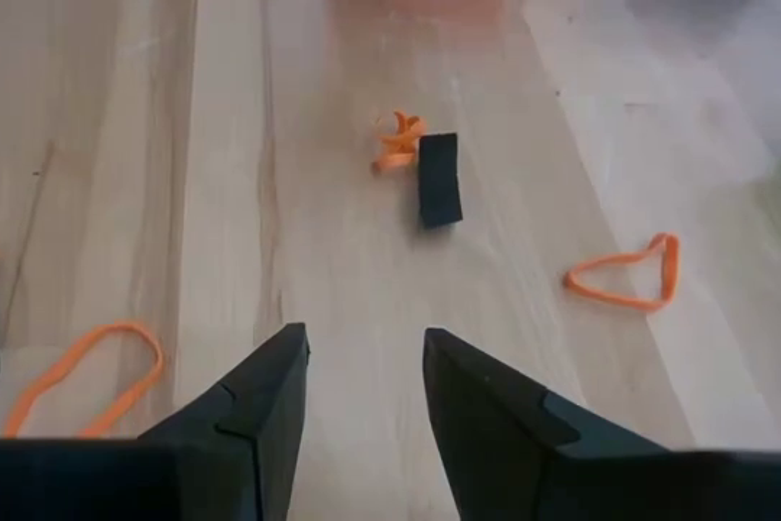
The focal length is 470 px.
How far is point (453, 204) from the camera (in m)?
0.237
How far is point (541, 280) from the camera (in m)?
0.244
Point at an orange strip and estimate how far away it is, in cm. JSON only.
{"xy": [664, 240], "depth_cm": 26.2}
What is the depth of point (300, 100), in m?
0.280
